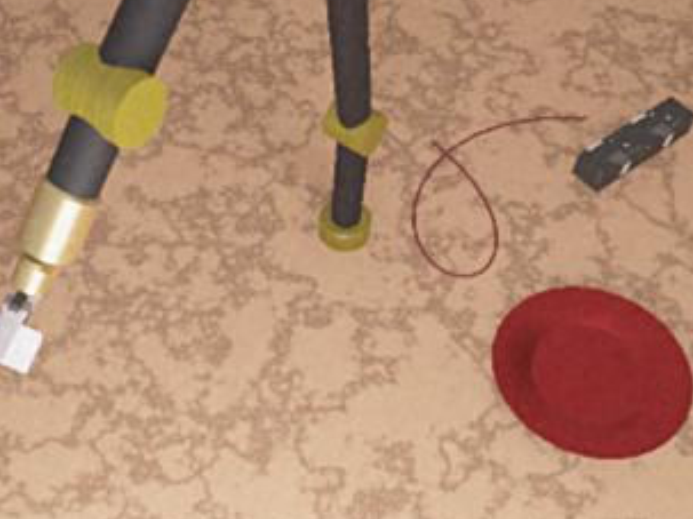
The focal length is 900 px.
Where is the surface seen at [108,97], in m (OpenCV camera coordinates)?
(-0.152, -0.104, 0.576)

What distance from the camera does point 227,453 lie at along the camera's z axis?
3.259 feet

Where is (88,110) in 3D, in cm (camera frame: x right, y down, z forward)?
(-16.9, -9.7, 58.6)

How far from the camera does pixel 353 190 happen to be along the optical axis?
1099 mm

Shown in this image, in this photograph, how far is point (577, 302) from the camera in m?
1.14

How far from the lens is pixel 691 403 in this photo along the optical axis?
3.464 feet

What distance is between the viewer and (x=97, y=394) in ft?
3.37

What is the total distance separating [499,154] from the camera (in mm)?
1298

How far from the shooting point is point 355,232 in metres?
1.15

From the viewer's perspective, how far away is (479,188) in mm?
1250

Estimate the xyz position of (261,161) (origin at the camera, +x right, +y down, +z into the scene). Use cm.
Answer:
(-11.9, -13.6, 126.3)

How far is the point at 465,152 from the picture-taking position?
1297mm
